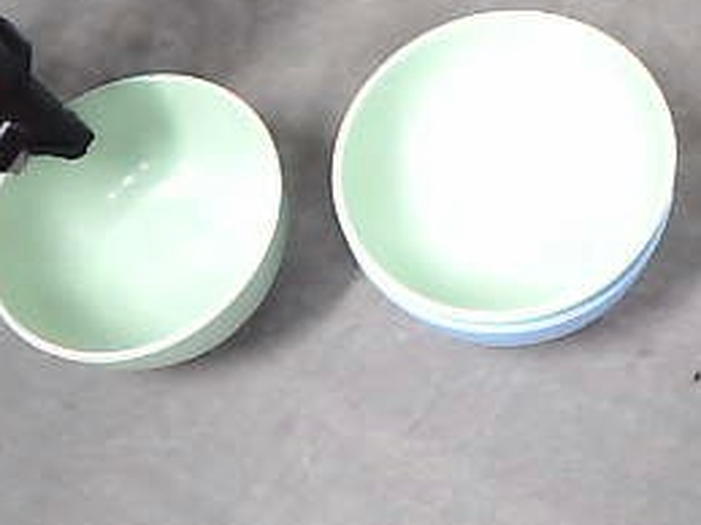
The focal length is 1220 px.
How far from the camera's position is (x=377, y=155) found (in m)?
0.523

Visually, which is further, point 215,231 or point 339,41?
point 339,41

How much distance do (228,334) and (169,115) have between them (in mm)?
111

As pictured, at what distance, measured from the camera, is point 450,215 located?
54.6 centimetres

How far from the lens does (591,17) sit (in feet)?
1.919

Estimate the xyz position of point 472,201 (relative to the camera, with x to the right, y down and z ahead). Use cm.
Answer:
(5.5, -2.7, 55.1)

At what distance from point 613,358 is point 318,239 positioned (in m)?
0.146

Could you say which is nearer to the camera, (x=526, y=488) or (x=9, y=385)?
(x=526, y=488)

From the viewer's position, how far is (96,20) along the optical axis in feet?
2.127

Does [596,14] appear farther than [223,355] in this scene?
Yes

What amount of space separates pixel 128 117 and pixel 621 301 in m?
0.238

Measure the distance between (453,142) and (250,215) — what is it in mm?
98

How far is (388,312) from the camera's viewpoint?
53.6 centimetres

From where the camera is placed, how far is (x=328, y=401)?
52.1 cm

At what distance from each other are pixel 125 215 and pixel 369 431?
0.159m

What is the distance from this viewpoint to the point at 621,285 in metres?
0.479

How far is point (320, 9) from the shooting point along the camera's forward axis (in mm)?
622

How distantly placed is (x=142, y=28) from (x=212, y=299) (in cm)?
16.6

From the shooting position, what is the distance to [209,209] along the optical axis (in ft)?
1.876

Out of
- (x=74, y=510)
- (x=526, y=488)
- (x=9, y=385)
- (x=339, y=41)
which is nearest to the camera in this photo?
(x=526, y=488)

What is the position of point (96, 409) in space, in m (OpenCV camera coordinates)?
(-0.112, 0.065, 0.543)

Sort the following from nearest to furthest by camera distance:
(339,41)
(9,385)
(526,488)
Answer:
(526,488) < (9,385) < (339,41)

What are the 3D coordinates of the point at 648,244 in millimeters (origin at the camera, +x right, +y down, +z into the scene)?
(116, -7, 471)
